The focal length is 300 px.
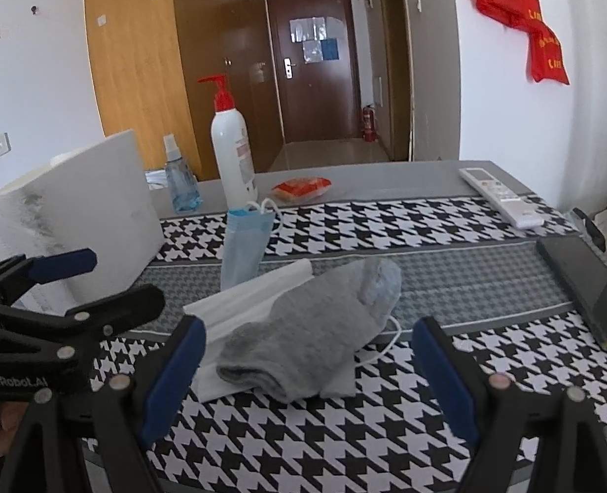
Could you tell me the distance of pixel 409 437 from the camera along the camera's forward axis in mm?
145

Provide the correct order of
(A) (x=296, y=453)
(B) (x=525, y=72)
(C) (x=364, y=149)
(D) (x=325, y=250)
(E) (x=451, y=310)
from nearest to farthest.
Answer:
(A) (x=296, y=453) → (E) (x=451, y=310) → (D) (x=325, y=250) → (B) (x=525, y=72) → (C) (x=364, y=149)

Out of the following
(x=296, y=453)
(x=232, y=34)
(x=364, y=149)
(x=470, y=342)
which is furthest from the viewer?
(x=364, y=149)

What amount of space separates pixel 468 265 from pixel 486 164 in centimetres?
35.1

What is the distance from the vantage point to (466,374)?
0.07m

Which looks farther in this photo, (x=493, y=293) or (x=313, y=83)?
(x=313, y=83)

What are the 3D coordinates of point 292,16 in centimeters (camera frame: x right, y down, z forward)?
(-14.4, -277.2, 287.7)

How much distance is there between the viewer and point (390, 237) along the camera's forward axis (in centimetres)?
32.8

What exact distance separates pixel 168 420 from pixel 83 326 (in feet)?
0.18

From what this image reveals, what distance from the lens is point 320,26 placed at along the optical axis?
292.9 cm

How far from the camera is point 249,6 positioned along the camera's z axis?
2196mm

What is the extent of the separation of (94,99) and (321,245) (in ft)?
5.53

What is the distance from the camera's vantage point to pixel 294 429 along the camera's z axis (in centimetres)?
16.2

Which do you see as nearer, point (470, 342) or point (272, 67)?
point (470, 342)

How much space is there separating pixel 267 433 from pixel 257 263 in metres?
0.14

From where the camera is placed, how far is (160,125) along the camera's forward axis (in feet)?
4.39

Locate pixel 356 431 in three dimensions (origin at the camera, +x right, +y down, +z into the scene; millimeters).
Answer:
(31, 111, 155)

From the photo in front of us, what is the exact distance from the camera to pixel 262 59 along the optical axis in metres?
2.71

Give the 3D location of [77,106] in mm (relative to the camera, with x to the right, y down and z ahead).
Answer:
(-1171, -710, 1106)

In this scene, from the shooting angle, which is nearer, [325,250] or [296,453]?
[296,453]

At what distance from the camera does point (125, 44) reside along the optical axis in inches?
42.54

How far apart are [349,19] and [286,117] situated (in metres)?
1.52

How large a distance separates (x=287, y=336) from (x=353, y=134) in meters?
3.82
